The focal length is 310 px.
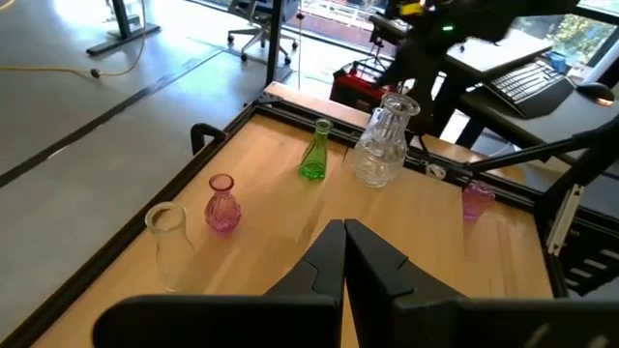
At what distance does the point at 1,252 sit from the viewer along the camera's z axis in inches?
50.57

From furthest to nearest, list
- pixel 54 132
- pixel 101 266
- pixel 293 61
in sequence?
1. pixel 293 61
2. pixel 54 132
3. pixel 101 266

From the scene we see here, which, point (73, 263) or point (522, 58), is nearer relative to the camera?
point (522, 58)

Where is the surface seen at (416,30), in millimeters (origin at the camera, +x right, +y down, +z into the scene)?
(149, -211, 446)

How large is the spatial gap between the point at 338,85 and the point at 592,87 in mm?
1342

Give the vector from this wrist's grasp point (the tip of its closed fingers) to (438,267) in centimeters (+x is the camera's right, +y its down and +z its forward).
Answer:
(14.9, 9.4, 28.2)

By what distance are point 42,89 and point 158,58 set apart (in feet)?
2.733

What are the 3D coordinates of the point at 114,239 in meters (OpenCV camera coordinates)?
(-0.306, 0.096, 0.481)

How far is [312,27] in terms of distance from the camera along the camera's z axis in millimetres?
3249

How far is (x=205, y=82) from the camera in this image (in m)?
2.437

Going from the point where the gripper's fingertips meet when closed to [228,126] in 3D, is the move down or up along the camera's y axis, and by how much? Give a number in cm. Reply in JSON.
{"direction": "up", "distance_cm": 13.8}

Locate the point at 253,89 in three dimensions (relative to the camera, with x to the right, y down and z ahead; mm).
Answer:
(-467, -700, 2495)

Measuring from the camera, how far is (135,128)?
6.364 feet

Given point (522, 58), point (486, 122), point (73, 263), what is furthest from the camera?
point (73, 263)

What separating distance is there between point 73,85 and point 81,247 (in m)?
1.367

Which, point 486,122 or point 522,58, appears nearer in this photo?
point 486,122

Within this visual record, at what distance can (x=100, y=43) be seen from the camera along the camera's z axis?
252.6cm

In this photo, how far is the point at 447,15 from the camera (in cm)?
40.6

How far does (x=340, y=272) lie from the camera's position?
0.222ft

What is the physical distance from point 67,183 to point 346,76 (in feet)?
5.544

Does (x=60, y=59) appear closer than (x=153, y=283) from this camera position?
No

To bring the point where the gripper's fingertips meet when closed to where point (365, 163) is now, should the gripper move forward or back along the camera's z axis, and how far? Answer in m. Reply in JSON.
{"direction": "forward", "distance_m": 0.338}

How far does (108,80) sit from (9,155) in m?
0.844

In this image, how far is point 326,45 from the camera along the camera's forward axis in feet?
10.772

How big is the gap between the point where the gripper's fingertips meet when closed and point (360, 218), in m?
0.318

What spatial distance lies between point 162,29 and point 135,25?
21.7cm

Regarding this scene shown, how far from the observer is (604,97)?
1.091m
